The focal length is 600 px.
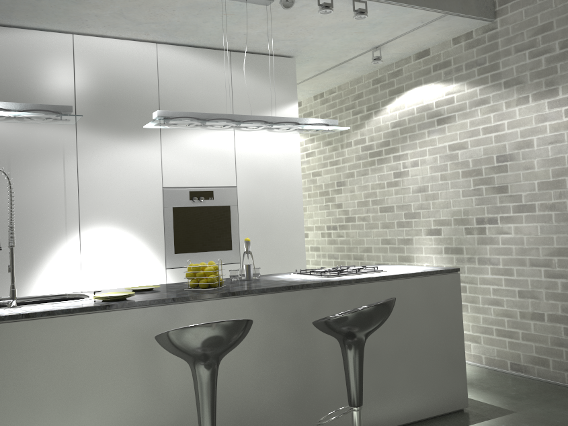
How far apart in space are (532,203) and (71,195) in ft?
12.1

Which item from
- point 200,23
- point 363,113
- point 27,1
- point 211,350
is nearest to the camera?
point 211,350

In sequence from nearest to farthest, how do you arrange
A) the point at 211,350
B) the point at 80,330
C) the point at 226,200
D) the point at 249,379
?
the point at 211,350 → the point at 80,330 → the point at 249,379 → the point at 226,200

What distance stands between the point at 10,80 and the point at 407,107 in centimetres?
369

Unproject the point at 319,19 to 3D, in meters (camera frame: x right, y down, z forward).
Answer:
(0.29, -1.58, 4.83)

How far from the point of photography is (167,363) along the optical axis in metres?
3.13

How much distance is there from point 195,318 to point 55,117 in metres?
1.46

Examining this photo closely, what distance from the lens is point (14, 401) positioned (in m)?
2.77

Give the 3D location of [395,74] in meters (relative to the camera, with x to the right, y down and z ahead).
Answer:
(1.17, -1.45, 6.21)

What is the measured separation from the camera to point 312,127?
4.32 m

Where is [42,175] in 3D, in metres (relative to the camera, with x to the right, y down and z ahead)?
(-1.90, -0.29, 4.65)

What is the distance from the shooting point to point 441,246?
5727 mm

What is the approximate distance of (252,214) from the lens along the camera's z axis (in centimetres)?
553

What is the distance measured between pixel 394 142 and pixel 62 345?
14.1 feet

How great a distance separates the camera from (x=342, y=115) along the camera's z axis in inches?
279

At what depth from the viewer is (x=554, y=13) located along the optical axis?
4.58 m

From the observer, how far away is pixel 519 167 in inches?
193

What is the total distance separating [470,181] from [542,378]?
68.7 inches

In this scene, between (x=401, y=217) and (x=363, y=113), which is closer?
(x=401, y=217)

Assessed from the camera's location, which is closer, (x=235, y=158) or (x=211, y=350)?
(x=211, y=350)

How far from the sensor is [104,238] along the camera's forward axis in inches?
191

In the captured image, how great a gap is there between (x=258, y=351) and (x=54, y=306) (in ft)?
3.69

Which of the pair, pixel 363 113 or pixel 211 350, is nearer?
pixel 211 350
